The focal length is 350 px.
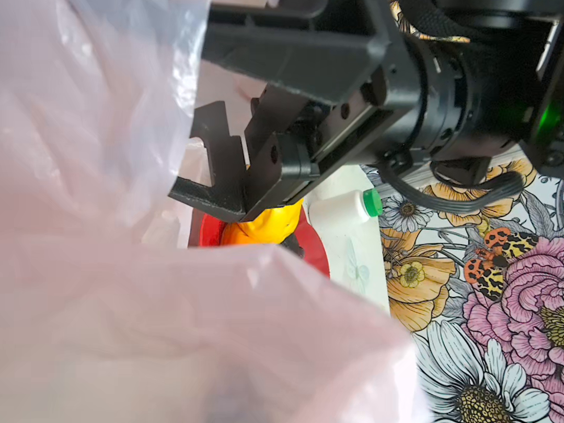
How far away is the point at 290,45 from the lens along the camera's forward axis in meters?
0.089

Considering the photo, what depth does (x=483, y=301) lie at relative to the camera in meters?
0.806

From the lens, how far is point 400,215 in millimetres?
985

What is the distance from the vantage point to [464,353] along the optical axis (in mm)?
784

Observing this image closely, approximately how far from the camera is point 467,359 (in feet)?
2.550

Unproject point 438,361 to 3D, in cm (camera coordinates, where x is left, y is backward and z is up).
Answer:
(-32.1, -80.1, -29.3)

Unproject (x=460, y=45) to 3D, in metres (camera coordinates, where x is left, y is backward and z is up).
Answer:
(-0.080, -0.171, 0.072)

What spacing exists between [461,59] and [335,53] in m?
0.099

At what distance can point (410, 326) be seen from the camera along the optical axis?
85.3 centimetres

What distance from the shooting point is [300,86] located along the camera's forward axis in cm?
9.8

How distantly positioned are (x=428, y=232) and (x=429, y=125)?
0.826 meters

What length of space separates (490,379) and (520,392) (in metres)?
0.046

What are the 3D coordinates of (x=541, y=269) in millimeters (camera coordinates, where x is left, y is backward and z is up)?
(-510, -779, -105)

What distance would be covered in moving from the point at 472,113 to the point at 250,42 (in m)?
0.122

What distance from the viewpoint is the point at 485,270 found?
827mm

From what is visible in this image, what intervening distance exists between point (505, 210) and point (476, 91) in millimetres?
804

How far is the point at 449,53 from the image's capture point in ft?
0.548

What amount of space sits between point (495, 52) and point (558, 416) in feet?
2.431
